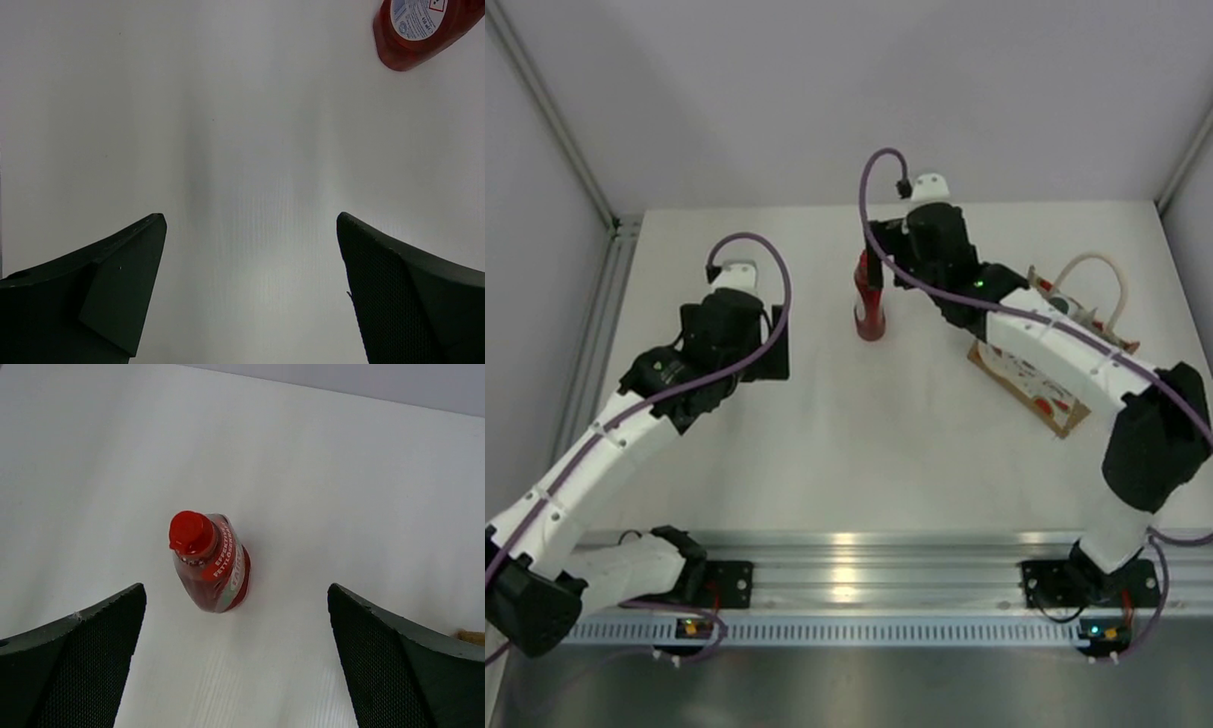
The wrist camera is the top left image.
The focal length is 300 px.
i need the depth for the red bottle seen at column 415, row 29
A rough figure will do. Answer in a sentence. In this image, the depth of the red bottle seen at column 415, row 29 is roughly 27 cm.
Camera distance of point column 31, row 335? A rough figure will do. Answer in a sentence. From where the picture was taken, point column 31, row 335 is about 6 cm away.
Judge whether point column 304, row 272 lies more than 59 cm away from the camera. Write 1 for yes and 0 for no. 0
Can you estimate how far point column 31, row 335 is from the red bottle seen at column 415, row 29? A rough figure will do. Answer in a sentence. The 3D distance between the red bottle seen at column 415, row 29 and point column 31, row 335 comes to 34 cm.
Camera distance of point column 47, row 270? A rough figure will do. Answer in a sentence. The distance from the camera to point column 47, row 270 is 8 cm.
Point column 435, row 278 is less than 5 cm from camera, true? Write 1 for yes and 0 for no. 0
